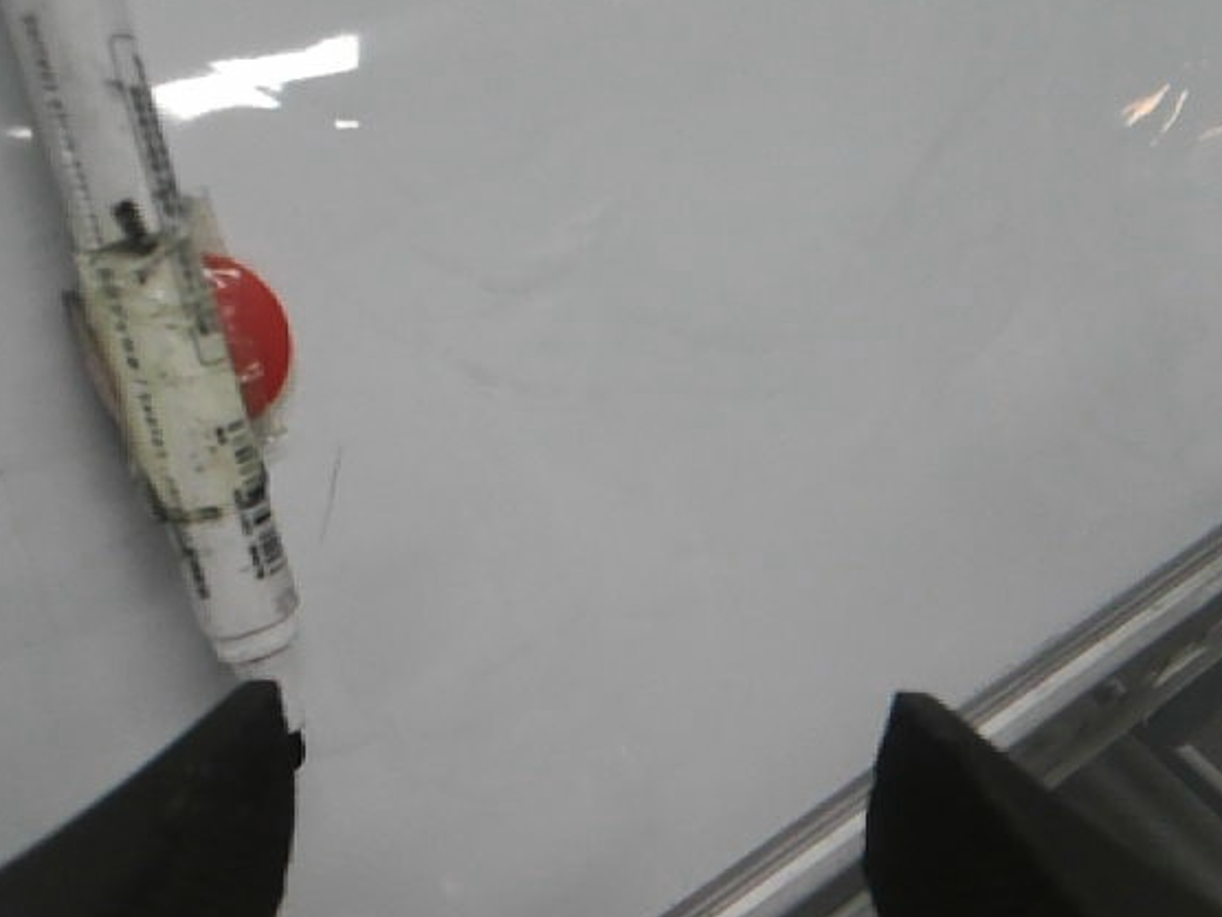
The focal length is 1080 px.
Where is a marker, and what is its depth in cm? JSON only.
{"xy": [154, 335], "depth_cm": 15.1}
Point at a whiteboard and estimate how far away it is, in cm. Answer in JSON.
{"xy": [785, 335], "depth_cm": 23.3}
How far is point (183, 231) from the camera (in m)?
0.153
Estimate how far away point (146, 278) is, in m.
0.149
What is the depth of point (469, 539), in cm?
20.7
